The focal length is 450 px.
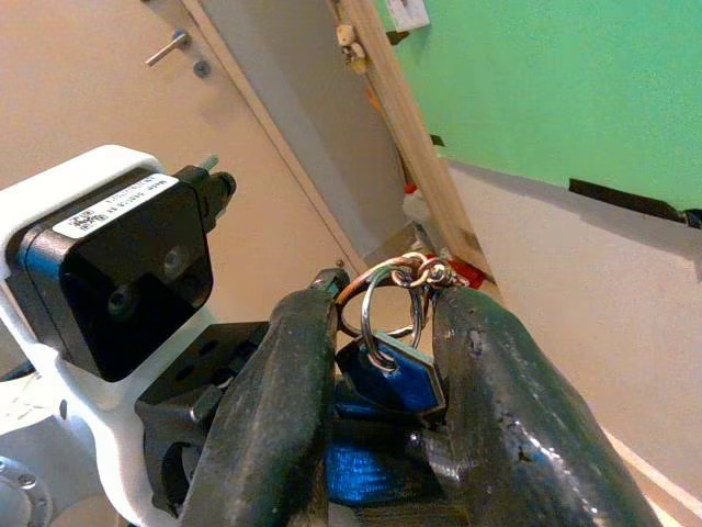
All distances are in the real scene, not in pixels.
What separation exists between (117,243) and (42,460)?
110mm

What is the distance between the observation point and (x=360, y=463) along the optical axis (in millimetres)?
87

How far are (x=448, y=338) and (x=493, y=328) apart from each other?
1.0 centimetres

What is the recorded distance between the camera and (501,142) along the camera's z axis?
495mm

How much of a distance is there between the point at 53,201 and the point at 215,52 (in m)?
1.044

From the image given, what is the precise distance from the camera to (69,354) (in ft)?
0.348

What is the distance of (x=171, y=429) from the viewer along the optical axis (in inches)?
4.34

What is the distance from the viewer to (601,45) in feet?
1.022

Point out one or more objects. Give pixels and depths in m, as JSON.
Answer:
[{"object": "keys", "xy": [392, 372], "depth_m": 0.087}]

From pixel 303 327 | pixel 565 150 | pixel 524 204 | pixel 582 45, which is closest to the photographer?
pixel 303 327

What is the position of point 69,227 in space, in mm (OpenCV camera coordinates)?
(-59, -6, 95)

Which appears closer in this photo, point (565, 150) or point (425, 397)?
point (425, 397)

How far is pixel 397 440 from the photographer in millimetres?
88

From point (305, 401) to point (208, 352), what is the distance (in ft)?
0.252

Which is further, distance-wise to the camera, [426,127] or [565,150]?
[426,127]

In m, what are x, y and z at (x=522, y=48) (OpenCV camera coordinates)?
(0.156, -0.178, 0.378)

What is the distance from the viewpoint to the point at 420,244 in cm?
150.8

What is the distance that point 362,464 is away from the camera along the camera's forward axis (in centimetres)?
8.7
